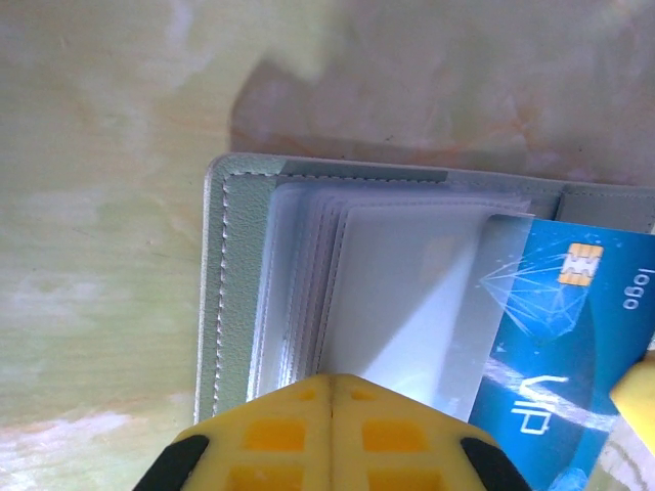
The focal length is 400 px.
How far apart are the protruding blue credit card at column 558, row 338 and the spot at pixel column 64, row 360 in real space, point to point? Give it in cm.
About 11.4 centimeters apart.
Find the card holder. Give the pixel, then the depth in cm.
column 238, row 276, 8.3 centimeters
distance from camera to the spot at pixel column 165, row 84? Give it in cm.
The spot at pixel column 165, row 84 sits about 6.9 centimeters away.
4 centimeters — is the spot at pixel column 400, row 134 closer than that to the camera? (yes/no)
No
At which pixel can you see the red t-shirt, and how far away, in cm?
I don't see the red t-shirt anywhere in the frame.
